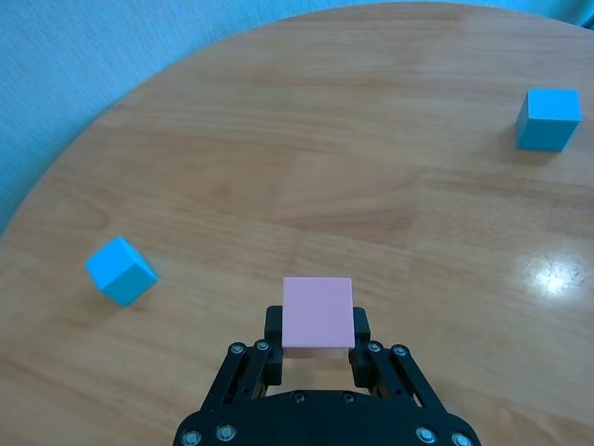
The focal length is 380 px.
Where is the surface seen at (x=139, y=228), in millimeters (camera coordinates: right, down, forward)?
(-130, 4, 306)

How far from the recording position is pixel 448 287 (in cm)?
23.2

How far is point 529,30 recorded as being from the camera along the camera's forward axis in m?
0.348

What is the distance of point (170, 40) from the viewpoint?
420 mm

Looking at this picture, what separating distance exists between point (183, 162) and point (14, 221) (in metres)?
0.166

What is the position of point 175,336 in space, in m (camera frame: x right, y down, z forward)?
(-0.081, 0.076, 0.247)

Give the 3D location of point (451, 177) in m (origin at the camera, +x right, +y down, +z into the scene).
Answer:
(0.114, -0.033, 0.276)

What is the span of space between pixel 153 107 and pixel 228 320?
262mm

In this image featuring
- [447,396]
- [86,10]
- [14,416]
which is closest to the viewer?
[447,396]

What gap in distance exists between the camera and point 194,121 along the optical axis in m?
0.369

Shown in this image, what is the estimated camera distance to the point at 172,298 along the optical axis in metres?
0.263

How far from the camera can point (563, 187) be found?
0.255 m

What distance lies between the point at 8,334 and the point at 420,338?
29.2 centimetres

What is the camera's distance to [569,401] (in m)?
0.188

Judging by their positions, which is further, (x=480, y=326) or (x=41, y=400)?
(x=41, y=400)

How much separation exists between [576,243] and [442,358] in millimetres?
113

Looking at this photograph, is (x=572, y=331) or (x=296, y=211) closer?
(x=572, y=331)

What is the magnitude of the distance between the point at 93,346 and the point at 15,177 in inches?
9.74

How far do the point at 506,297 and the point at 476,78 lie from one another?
20.4 centimetres

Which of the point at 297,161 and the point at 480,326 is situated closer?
the point at 480,326

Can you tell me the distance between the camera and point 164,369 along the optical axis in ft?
0.774

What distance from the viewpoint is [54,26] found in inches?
13.48

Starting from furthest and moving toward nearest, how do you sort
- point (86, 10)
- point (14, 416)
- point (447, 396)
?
point (86, 10) > point (14, 416) > point (447, 396)
